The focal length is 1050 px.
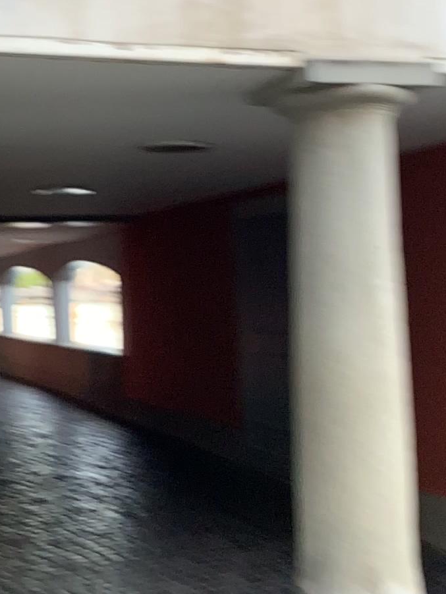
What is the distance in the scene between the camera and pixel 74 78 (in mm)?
3527

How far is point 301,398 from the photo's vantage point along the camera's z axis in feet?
12.1

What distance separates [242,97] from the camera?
3.80 metres

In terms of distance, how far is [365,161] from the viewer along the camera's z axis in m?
3.60

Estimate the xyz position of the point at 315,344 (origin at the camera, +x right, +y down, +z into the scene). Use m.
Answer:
(0.32, 0.16, 3.66)

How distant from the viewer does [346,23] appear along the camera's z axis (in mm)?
3505

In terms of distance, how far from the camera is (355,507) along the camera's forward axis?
11.8 feet

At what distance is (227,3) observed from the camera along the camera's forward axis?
11.0ft

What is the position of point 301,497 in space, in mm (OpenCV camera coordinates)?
(266, 683, 3665)

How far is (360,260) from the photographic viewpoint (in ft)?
11.8

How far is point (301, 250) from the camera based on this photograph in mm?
3726
